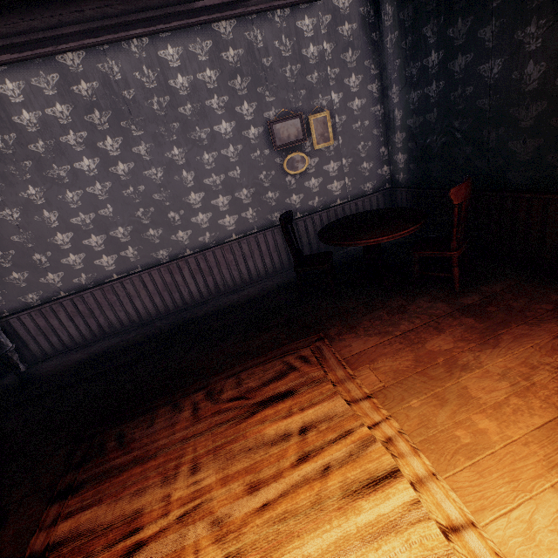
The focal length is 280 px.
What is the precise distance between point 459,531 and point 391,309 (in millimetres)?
2132

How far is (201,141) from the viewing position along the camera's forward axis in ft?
13.7

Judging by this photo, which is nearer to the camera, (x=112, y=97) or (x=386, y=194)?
(x=112, y=97)

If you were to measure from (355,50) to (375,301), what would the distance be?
12.9 ft

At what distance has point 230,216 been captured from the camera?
183 inches

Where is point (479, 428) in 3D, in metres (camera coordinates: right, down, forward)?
(1.33, 0.99, 1.85)

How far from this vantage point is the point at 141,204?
4238 mm

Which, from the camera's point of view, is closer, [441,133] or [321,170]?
[441,133]

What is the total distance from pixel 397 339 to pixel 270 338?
1.42m

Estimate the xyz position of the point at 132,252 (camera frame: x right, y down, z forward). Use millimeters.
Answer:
(-2315, -421, 4422)

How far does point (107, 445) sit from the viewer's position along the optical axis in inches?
98.5

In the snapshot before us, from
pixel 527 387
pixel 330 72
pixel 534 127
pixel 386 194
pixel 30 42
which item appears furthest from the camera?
pixel 386 194

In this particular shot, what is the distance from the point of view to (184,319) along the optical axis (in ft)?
14.7

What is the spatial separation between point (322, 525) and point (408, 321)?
2.07m

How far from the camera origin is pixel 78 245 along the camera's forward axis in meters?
4.18

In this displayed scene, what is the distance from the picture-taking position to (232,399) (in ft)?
8.52

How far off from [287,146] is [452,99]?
2289 millimetres

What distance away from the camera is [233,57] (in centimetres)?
396

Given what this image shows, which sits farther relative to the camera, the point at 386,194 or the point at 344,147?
the point at 386,194

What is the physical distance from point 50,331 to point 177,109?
394 centimetres

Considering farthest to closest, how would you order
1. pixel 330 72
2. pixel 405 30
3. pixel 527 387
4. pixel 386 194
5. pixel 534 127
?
pixel 386 194 > pixel 330 72 > pixel 405 30 > pixel 534 127 > pixel 527 387

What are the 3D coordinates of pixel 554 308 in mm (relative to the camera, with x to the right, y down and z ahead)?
(2594, 275, 2623)

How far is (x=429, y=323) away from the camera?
2.88 metres
